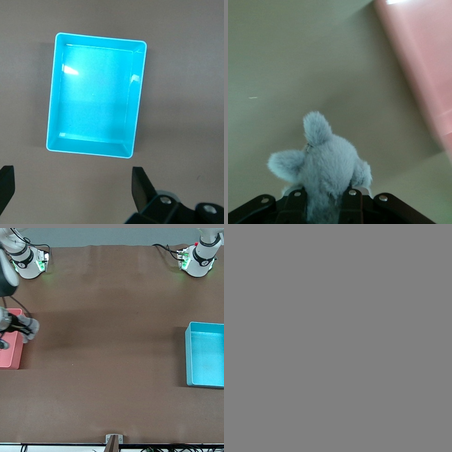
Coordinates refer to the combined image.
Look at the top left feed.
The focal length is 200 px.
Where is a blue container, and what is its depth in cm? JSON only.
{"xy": [95, 98], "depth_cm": 63.9}
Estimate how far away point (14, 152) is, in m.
0.655
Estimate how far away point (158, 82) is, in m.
0.635
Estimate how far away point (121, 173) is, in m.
0.665
